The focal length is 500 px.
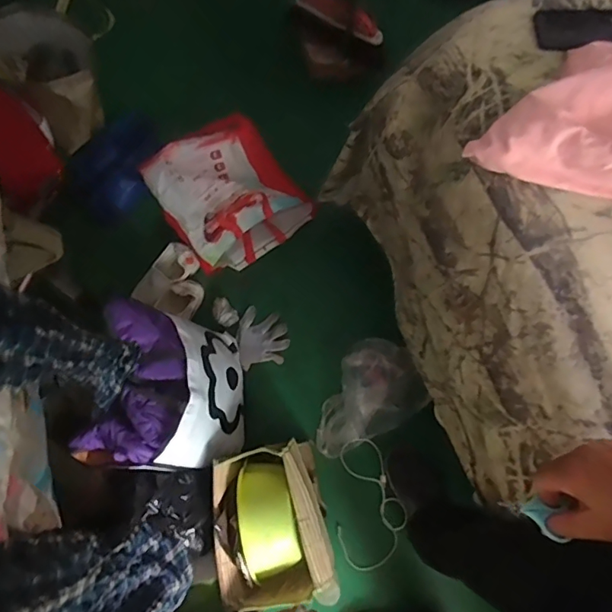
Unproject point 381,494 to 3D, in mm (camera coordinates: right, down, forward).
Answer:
(200, 497, 1311)

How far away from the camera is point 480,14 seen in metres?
0.865

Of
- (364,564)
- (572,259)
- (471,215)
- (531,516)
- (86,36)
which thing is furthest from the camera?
(86,36)

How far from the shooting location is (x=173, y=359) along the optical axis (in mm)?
1087

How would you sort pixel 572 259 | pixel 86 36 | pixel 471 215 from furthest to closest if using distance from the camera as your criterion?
pixel 86 36 > pixel 471 215 > pixel 572 259

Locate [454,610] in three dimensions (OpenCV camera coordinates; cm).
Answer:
(30.6, 63.0, 102.6)

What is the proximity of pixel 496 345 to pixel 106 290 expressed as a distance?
1270 mm

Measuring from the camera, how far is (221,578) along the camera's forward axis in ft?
3.469

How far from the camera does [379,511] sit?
1.308m

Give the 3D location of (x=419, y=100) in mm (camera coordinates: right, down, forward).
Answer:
(205, -371, 894)

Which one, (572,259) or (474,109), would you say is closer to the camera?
(572,259)

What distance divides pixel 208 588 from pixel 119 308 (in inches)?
24.49

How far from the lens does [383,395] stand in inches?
51.67

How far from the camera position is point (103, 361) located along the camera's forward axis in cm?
64.2

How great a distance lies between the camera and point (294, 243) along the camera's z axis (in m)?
1.498

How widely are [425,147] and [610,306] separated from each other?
413mm

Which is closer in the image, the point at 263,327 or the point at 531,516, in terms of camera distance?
the point at 531,516

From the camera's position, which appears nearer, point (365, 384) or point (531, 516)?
point (531, 516)

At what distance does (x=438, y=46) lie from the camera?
2.873ft

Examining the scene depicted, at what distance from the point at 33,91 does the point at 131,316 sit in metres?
0.755

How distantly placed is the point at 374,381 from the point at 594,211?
0.715m

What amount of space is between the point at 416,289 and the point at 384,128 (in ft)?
1.075

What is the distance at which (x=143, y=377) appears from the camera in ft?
3.497
